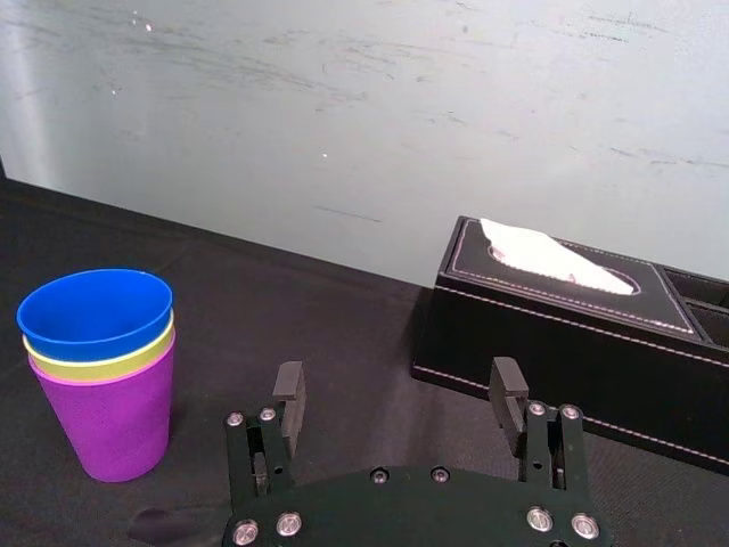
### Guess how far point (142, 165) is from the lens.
roughly 83.4 cm

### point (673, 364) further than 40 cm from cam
no

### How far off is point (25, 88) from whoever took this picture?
roughly 83.1 cm

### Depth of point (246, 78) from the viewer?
roughly 70.1 cm

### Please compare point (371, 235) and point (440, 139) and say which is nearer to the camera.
point (440, 139)

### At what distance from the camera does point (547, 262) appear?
roughly 33.4 cm

